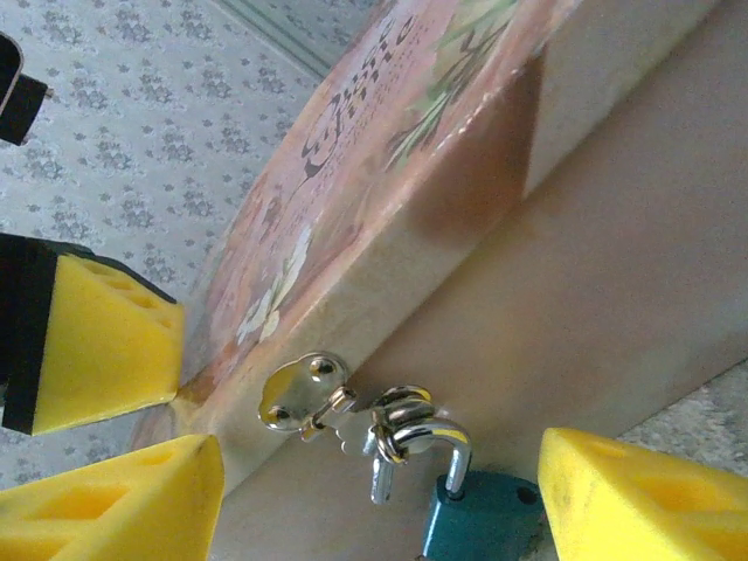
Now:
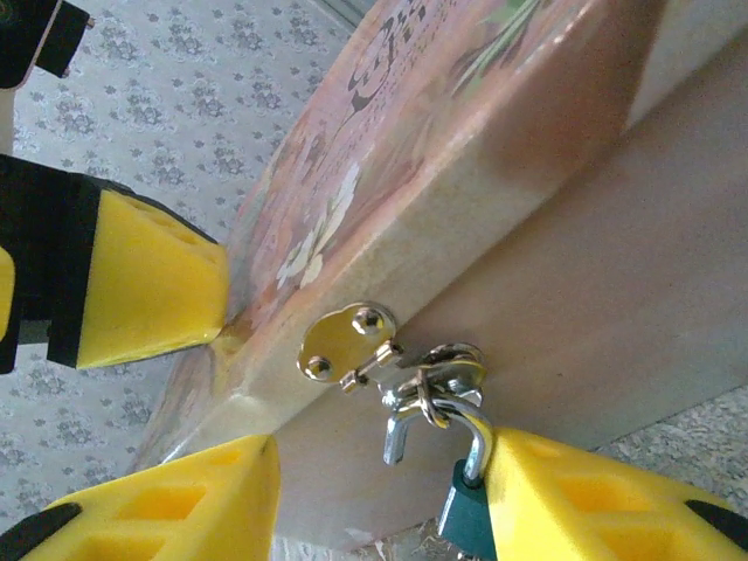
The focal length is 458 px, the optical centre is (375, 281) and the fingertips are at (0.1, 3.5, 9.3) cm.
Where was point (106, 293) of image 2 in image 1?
[62, 359]
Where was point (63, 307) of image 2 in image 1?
[19, 374]
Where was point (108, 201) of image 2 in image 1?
[64, 267]
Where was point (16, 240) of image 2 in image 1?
out of view
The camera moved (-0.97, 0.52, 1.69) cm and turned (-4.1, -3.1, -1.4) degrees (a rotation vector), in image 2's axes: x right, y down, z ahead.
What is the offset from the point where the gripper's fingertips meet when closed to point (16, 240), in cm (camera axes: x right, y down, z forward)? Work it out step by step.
Match in image 1: out of view, so can't triangulate
Depth by eye ≈ 14.3 cm
Right of the camera ≈ -11.4 cm
Down from the camera ≈ -1.3 cm
Offset = (right, down, depth) − fingertips = (-11.4, -1.3, 14.3) − (0.1, 3.5, 9.3) = (-11.5, -4.8, 5.0) cm
Between the fingers? no
